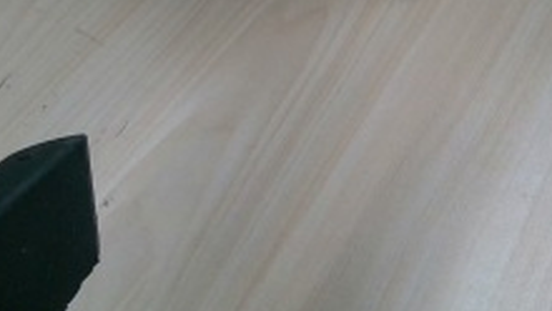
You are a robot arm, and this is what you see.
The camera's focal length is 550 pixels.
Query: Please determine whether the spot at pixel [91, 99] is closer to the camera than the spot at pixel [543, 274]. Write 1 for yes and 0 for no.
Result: 0
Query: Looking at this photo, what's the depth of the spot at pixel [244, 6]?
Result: Looks like 0.273 m.
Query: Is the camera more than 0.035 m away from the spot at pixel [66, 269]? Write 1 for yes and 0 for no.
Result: 1
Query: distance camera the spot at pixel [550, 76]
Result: About 0.254 m from the camera.
